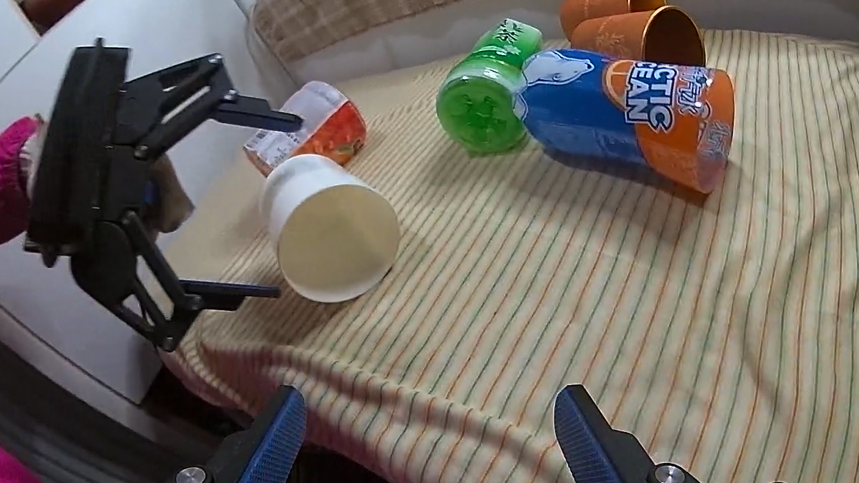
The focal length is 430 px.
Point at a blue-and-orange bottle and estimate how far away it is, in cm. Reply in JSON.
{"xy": [630, 116], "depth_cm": 18.2}
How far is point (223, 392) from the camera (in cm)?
29.1
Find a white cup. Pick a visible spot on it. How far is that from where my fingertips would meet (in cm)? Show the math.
Where the fingertips would meet: at (435, 397), depth ≈ 12.9 cm
White cup: at (329, 229), depth ≈ 23.1 cm
Forward = object depth − fingertip depth = 23.1 − 12.9 = 10.2 cm
Right of the fingertips ≈ -5.8 cm
Down from the fingertips ≈ -6.5 cm
Total distance = √(forward² + right² + down²) = √(10.2² + (-5.8)² + (-6.5)²) = 13.4 cm
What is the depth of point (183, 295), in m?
0.201
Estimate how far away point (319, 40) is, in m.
0.571
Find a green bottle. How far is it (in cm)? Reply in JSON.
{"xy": [490, 86], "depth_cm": 25.0}
